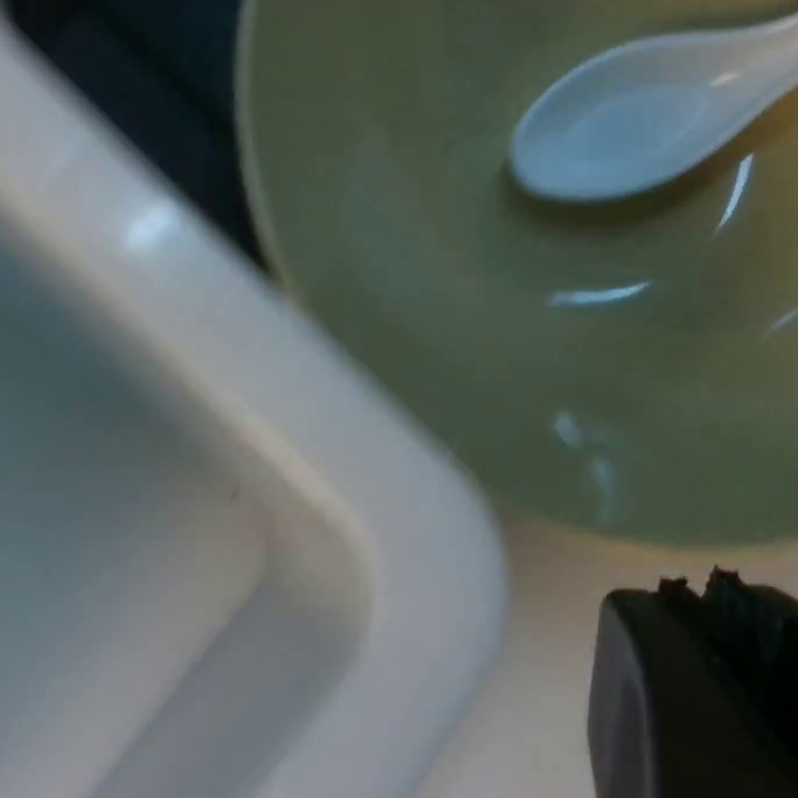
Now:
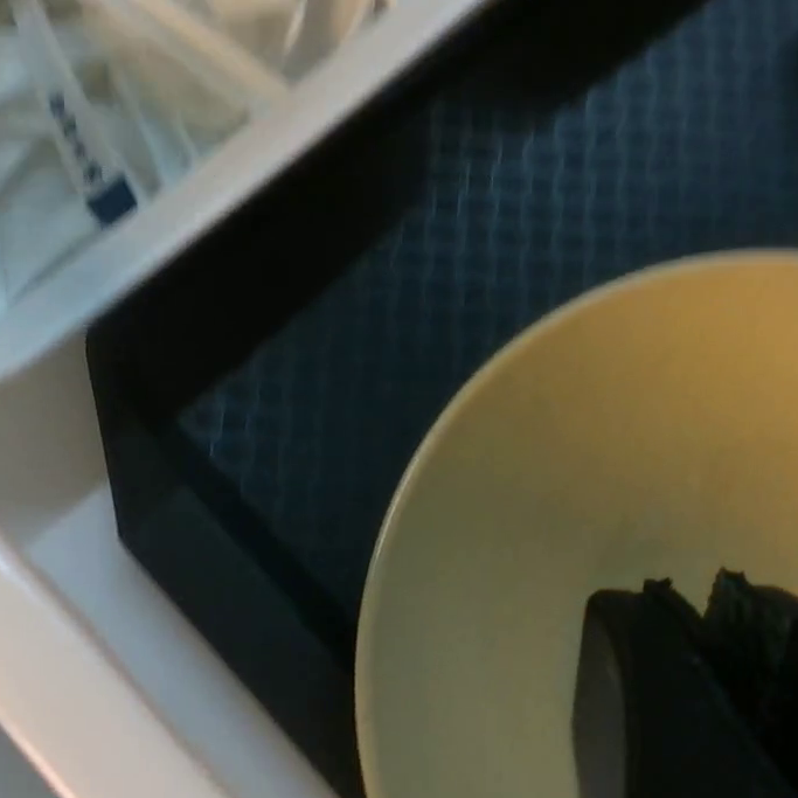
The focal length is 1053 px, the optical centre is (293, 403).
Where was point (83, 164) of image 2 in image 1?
out of view
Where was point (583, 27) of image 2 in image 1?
out of view
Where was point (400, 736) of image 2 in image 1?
[288, 174]
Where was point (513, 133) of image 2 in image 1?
out of view
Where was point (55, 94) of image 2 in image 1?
out of view
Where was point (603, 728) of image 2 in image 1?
on the gripper
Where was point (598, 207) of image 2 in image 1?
out of view
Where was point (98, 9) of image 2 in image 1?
out of view
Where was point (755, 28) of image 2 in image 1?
out of view
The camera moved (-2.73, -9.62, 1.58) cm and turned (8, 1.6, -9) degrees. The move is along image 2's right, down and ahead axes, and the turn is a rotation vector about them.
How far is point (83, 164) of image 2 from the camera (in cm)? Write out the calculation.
Same point in image 1: out of view, so can't triangulate
Depth ≈ 32.9 cm
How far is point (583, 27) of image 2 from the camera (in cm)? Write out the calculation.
Same point in image 1: out of view, so can't triangulate
Depth ≈ 39.4 cm
